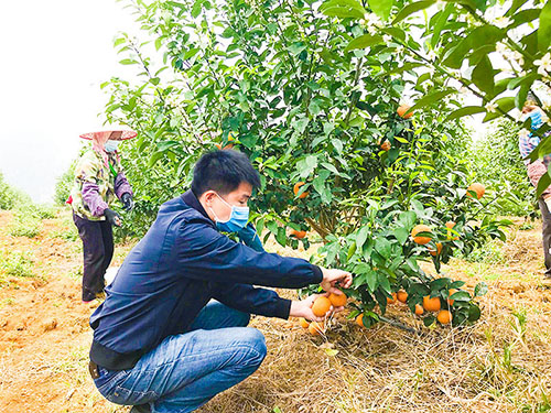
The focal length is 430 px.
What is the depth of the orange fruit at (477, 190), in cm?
185.0
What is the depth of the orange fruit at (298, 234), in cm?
205.7
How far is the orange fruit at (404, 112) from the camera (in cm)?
192.0
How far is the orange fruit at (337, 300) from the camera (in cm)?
177.0
